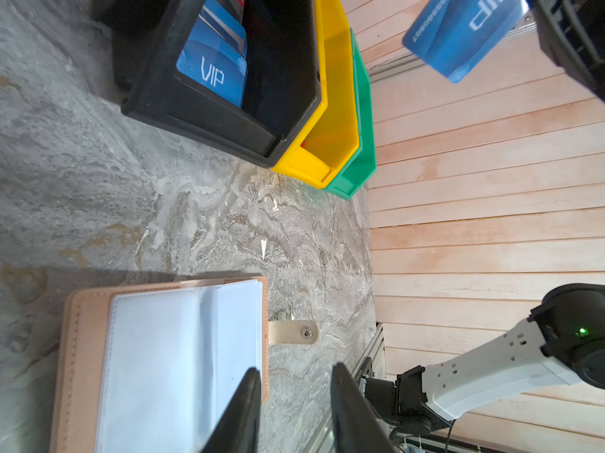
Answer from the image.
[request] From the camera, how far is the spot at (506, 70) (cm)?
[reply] About 69.4 centimetres.
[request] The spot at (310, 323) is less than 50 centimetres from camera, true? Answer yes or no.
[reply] yes
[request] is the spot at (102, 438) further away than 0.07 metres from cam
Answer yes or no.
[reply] yes
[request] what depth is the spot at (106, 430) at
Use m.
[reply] About 0.105 metres from the camera.
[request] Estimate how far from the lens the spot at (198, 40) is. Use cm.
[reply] Close to 16.8 centimetres.
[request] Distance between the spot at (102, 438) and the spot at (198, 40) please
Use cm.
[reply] Close to 20.9 centimetres.
